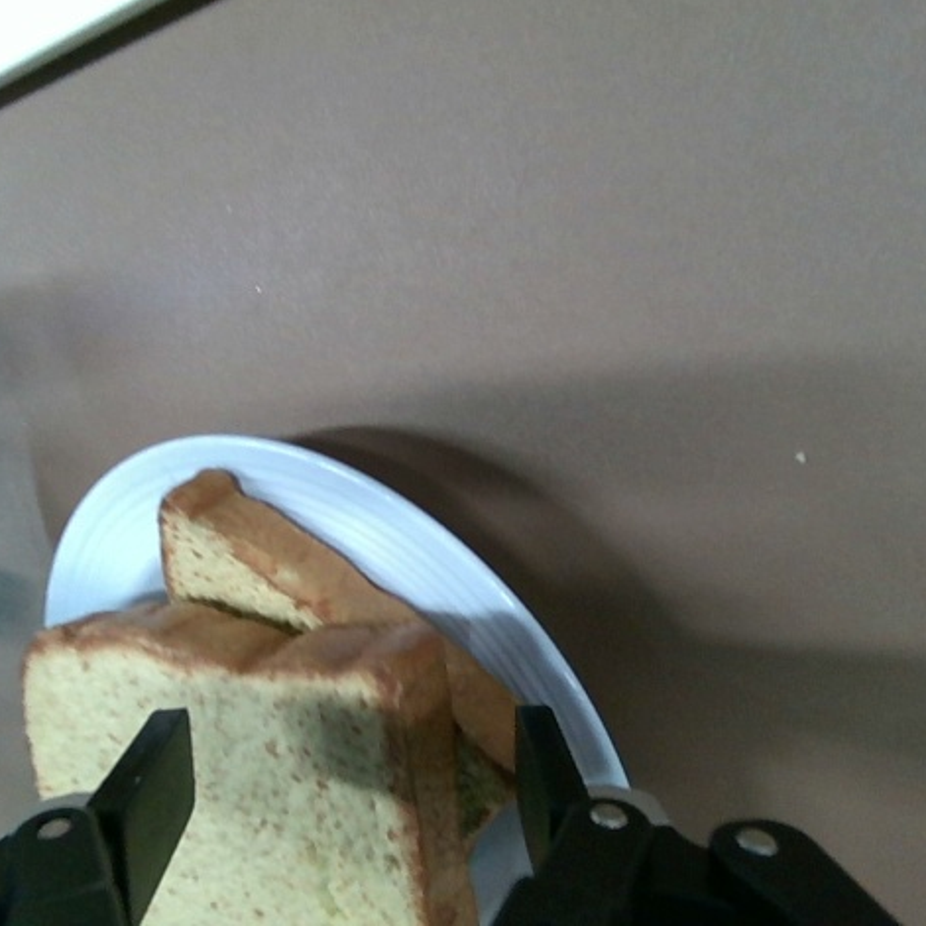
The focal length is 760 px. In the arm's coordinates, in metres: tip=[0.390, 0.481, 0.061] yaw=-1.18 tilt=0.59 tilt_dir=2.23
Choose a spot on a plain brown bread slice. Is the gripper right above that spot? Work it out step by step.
Plain brown bread slice: at (323, 822)
Spot straight below the gripper: (353, 734)
Offset right in the picture ≈ -0.001 m
Offset up in the picture ≈ -0.016 m
Picture right, in the arm's axes = (cos(yaw), sin(yaw)) = (cos(-1.18), sin(-1.18)) = (0.381, -0.925)
Picture up, in the arm's axes = (-sin(yaw), cos(yaw)) = (0.925, 0.381)
Move = offset right × picture right + offset up × picture up = -0.001 × (0.381, -0.925) + (-0.016) × (0.925, 0.381) = (-0.015, -0.005) m
Target = tip + move = (0.390, 0.481) + (-0.015, -0.005) = (0.375, 0.476) m
Length of the move = √((-0.015)² + (-0.005)²) = 0.016 m
Lined up (within 0.02 m)? 0.016 < 0.02, so yes
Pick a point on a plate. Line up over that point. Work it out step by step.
Plate: at (396, 543)
Spot straight below the gripper: (353, 734)
Offset right in the picture ≈ -0.005 m, after correcting for the viewing angle (in raw pixels, the point is right of the landing spot)
Offset up in the picture ≈ 0.036 m
Picture right, in the arm's axes = (cos(yaw), sin(yaw)) = (cos(-1.18), sin(-1.18)) = (0.381, -0.925)
Picture up, in the arm's axes = (-sin(yaw), cos(yaw)) = (0.925, 0.381)
Move = offset right × picture right + offset up × picture up = -0.005 × (0.381, -0.925) + 0.036 × (0.925, 0.381) = (0.031, 0.018) m
Target = tip + move = (0.390, 0.481) + (0.031, 0.018) = (0.421, 0.499) m
Length of the move = √(0.031² + 0.018²) = 0.036 m
Lined up before moving (within 0.02 m)? 0.036 ≥ 0.02, so no
